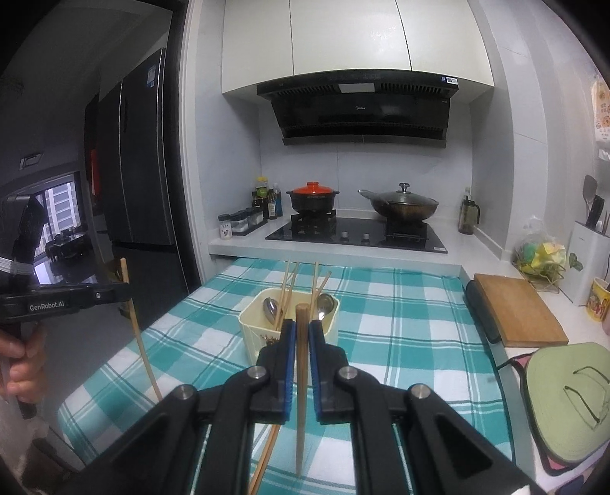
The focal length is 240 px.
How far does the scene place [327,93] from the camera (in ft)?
3.078

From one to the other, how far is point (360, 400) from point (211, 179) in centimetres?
107.2

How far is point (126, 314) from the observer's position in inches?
65.27

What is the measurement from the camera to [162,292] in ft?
3.798

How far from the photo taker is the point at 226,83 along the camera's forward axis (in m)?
0.911

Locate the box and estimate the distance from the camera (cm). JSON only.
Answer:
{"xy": [253, 343], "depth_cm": 37.4}

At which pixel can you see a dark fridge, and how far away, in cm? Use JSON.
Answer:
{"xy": [140, 170], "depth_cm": 93.9}

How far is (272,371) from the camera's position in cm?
7.6

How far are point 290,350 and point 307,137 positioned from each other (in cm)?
133.6

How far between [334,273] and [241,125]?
94.9 centimetres

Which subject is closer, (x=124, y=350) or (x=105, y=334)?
(x=124, y=350)

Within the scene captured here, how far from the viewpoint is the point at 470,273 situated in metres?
0.611

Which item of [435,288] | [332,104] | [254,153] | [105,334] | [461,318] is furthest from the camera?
[105,334]

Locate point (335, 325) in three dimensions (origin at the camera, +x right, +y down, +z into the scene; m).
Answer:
(0.052, 0.132, 0.384)

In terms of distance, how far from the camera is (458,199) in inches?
43.09

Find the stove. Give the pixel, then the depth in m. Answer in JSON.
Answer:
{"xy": [355, 232], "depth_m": 1.042}

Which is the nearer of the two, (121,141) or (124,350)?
(124,350)

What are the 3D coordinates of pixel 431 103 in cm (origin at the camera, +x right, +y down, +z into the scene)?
(58.3, -67.7, 82.6)

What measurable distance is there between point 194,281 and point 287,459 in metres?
0.935

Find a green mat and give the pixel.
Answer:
(566,401)

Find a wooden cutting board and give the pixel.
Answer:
[520,312]

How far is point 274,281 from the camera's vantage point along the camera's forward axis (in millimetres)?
765
